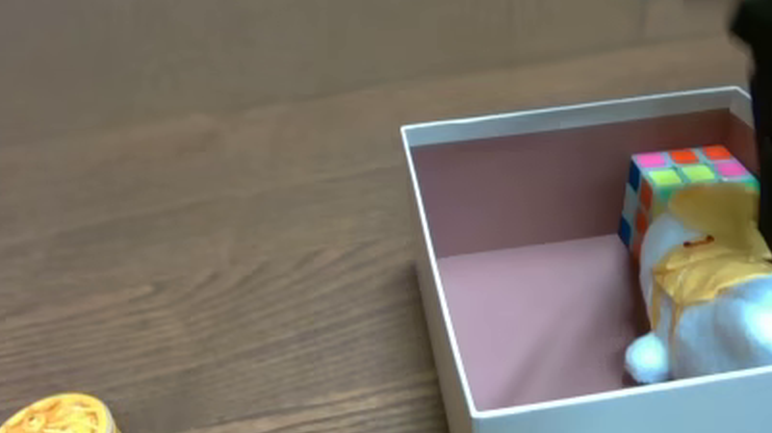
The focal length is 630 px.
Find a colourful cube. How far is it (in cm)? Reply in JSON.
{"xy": [665, 172], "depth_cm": 33.8}
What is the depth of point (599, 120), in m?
0.34
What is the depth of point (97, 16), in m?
0.50
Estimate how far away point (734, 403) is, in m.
0.19
